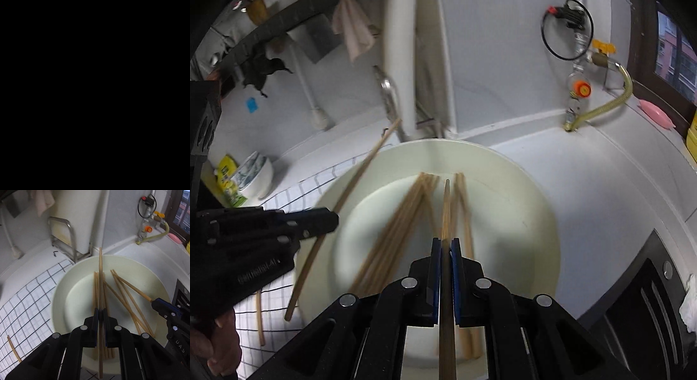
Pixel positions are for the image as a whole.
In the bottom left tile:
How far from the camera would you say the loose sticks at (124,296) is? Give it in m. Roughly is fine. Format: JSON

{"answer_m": 0.24}

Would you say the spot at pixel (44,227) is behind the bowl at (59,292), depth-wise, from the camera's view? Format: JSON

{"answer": true}

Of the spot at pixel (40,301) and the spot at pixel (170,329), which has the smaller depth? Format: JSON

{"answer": "spot at pixel (170,329)"}

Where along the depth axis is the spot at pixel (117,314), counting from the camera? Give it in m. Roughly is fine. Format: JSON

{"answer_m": 0.21}

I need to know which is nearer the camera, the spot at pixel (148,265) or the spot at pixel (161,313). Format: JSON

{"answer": "spot at pixel (161,313)"}

